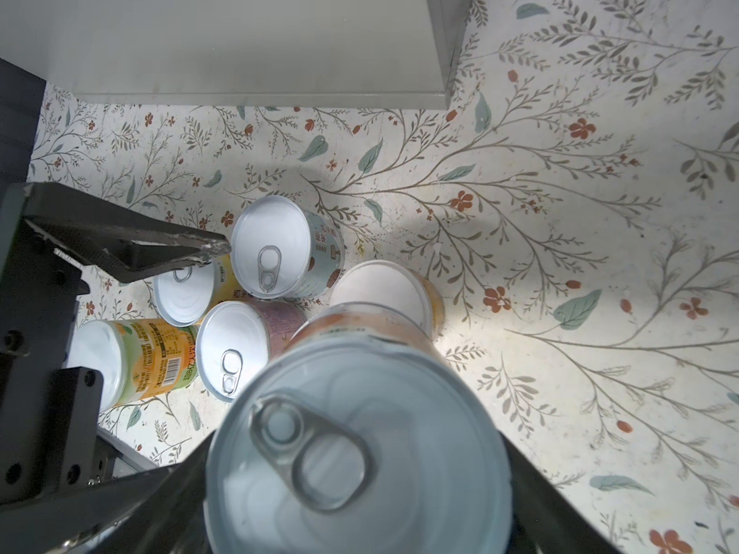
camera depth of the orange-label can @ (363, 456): 8 centimeters.
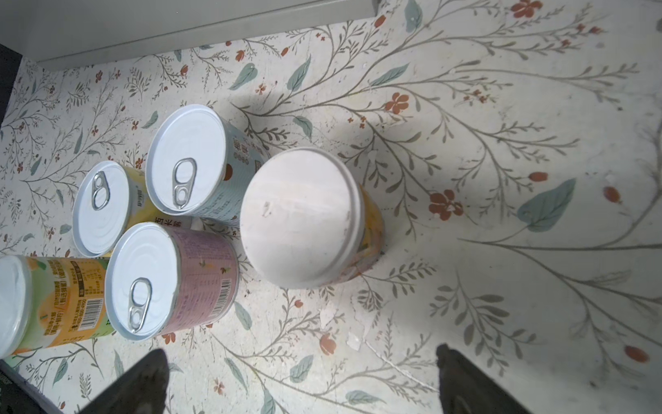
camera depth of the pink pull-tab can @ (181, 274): 17 centimeters.
